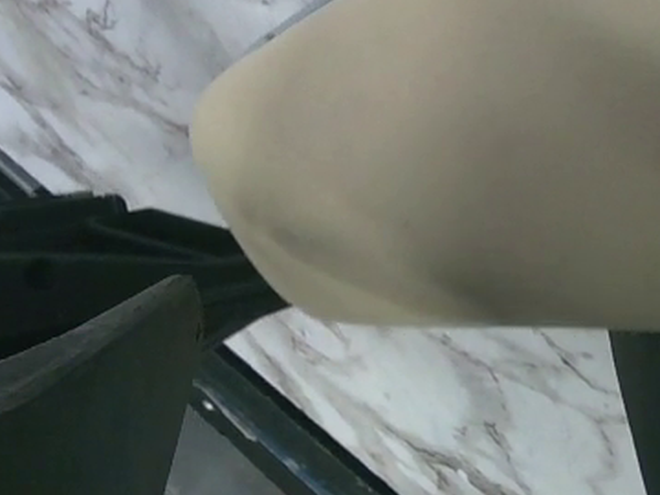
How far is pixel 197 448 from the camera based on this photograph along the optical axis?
0.683 metres

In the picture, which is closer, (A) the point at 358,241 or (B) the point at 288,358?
(A) the point at 358,241

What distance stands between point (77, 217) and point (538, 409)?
6.29 inches

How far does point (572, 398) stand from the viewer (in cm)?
22.1

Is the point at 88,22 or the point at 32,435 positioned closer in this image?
the point at 32,435

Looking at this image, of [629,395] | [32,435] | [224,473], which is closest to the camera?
[32,435]

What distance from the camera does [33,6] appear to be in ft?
1.152

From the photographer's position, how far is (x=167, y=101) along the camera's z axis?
0.306 m

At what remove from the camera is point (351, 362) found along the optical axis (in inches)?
12.84

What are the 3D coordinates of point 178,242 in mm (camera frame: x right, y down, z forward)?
(-47, -2, 239)

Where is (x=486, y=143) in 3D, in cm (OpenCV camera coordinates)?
(2.4, -1.6, 10.5)

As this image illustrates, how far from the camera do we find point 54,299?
18.7cm

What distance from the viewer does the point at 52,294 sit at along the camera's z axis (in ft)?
0.612

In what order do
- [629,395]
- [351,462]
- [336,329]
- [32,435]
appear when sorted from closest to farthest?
1. [32,435]
2. [629,395]
3. [336,329]
4. [351,462]

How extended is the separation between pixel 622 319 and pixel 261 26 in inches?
6.17

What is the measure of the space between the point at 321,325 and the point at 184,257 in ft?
0.404

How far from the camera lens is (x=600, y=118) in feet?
0.299

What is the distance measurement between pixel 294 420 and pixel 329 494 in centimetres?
6.3

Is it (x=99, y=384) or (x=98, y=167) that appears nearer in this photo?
(x=99, y=384)

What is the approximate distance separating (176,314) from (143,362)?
0.016 metres

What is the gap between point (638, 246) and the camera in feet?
0.316

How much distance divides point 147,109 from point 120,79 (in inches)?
0.75

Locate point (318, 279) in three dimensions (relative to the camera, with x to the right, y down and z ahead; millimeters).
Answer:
(-2, 7, 164)
